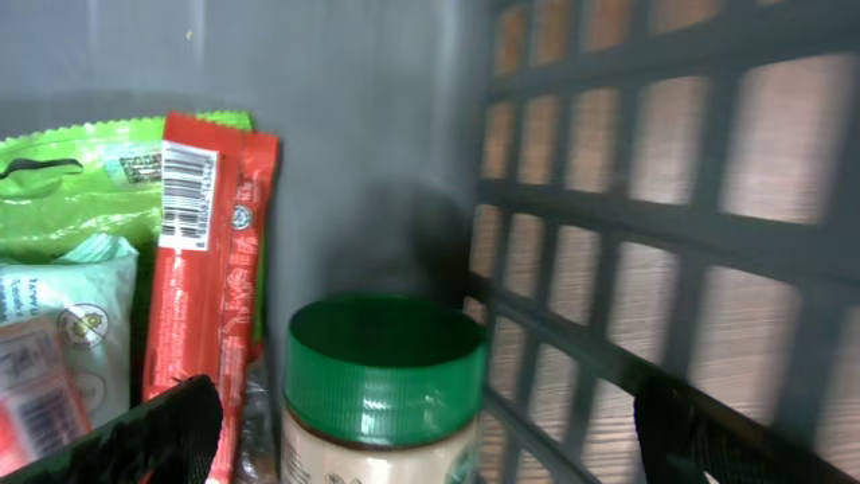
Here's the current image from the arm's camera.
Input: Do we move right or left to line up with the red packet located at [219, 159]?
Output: left
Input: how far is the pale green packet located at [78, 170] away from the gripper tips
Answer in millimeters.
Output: 118
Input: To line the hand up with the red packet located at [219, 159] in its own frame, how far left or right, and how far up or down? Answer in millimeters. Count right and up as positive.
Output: -65, 36
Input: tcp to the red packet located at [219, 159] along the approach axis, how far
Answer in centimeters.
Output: 6.2
